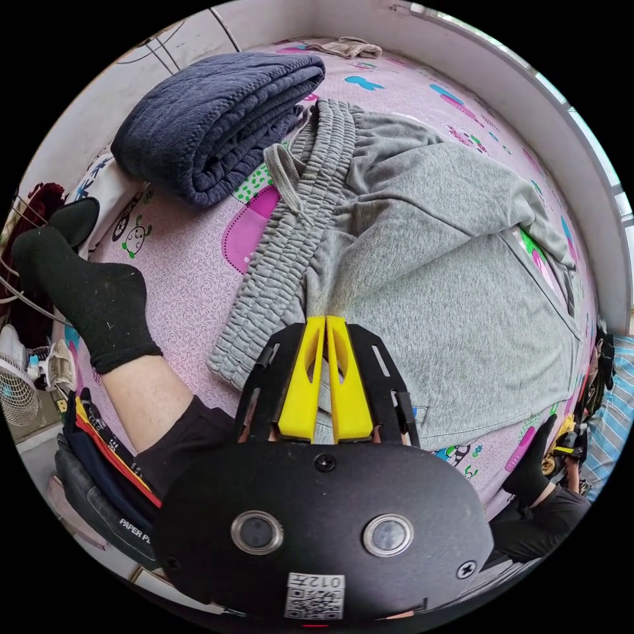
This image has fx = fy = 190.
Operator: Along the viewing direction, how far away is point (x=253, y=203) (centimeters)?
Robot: About 15.9 cm
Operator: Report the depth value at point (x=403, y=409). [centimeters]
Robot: About 6.7 cm
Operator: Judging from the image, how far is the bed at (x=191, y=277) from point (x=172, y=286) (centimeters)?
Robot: About 2.7 cm
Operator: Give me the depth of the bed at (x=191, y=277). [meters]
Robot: About 0.156 m
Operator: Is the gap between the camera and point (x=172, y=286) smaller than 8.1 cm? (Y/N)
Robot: N
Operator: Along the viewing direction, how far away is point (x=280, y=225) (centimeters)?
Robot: About 14.1 cm
